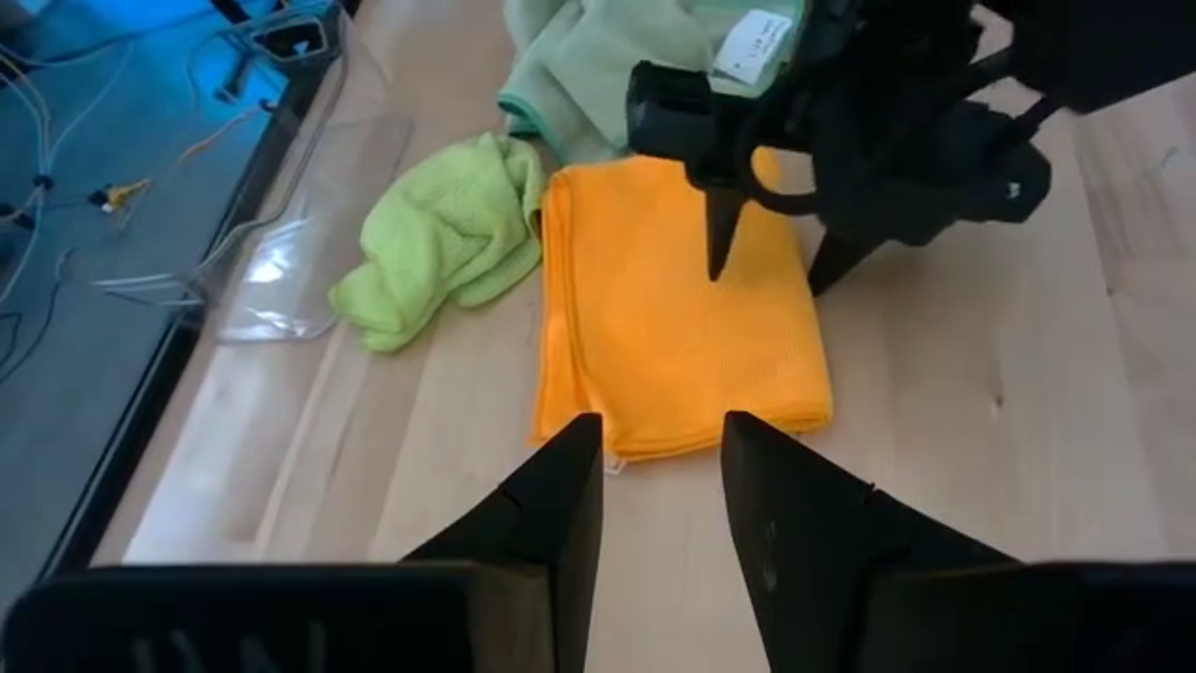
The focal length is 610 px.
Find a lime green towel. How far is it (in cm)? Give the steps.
Position in the image: (451, 245)
Edges: (333, 308), (544, 176)
Size in the image = sqrt((544 - 333)^2 + (308 - 176)^2) = 249 px
True size: about 17.6 cm
Distance = focal length * true size / size in the image = 610 * 17.6 / 249 = 43.1 cm
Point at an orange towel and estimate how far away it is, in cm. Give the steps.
Position in the image: (675, 348)
Edges: (546, 305), (815, 316)
Size in the image = sqrt((815 - 546)^2 + (316 - 305)^2) = 269 px
True size: about 15.7 cm
Distance = focal length * true size / size in the image = 610 * 15.7 / 269 = 35.6 cm
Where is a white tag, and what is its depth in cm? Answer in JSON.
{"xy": [754, 40], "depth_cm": 41.7}
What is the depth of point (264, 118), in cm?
62.7
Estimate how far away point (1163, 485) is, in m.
0.24
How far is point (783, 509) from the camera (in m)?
0.08
